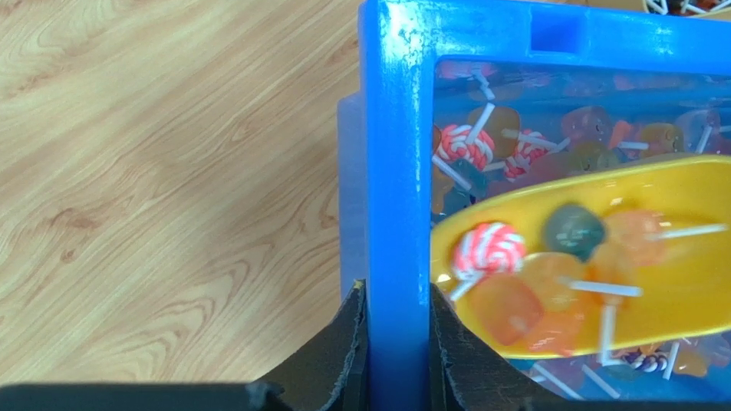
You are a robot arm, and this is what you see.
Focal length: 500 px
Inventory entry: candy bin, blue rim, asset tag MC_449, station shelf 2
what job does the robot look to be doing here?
It looks to be scooping candy out of, or into, a blue-rimmed bin.
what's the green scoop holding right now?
The scoop is actually yellow, and it's holding lollipops and other round candies.
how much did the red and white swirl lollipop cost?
Can't tell the lollipop's price from a photo.
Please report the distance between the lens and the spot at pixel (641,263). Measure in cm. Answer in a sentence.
Judging by eye, the spot at pixel (641,263) is 16 centimetres from the camera.
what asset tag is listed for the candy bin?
The listed asset tag is MC_449.
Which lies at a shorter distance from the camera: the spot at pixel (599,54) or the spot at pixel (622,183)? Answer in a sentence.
Depth-wise, of the spot at pixel (599,54) and the spot at pixel (622,183), the nearer is the spot at pixel (599,54).
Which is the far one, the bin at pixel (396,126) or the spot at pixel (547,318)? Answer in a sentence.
As for the bin at pixel (396,126) and the spot at pixel (547,318), the farther away is the spot at pixel (547,318).
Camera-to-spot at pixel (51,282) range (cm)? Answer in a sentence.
The depth at the spot at pixel (51,282) is 29 centimetres.
